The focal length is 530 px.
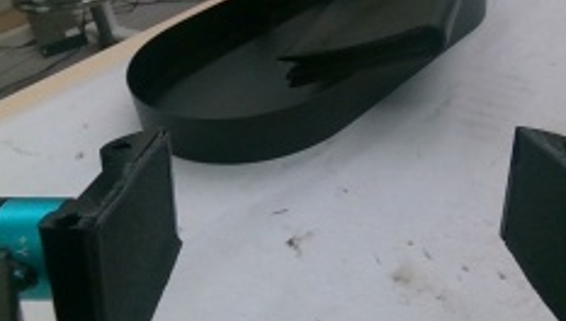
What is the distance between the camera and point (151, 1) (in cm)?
243.7

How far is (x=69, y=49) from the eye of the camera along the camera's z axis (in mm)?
2091

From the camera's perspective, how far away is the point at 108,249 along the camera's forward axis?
0.251 feet

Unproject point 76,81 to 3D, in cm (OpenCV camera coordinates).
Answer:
(-16.1, -6.2, 41.3)

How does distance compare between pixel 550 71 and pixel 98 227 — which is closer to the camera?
pixel 98 227

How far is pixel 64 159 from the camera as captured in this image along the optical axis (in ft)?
1.059

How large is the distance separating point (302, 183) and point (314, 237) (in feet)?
0.126

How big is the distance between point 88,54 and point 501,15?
6.223 feet

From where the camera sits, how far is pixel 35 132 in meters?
0.355

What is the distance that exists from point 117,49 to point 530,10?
1.145ft

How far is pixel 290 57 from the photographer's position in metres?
0.302

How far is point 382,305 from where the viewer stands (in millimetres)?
207

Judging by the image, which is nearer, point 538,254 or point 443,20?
point 538,254

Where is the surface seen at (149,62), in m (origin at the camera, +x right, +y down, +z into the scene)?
(-0.091, -0.067, 0.361)

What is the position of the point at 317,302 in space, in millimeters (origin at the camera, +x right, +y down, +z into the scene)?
(14, 57, 212)

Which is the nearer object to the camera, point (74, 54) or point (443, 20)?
point (443, 20)

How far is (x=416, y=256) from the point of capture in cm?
22.3

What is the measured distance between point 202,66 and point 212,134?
12.2cm

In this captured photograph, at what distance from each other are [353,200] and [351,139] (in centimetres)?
4.9

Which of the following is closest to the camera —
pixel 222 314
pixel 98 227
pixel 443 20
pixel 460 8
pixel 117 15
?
pixel 98 227

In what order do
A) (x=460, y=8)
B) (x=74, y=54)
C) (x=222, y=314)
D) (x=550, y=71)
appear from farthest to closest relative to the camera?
1. (x=74, y=54)
2. (x=460, y=8)
3. (x=550, y=71)
4. (x=222, y=314)

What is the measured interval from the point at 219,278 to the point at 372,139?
0.381ft

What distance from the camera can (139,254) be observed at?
0.289 ft
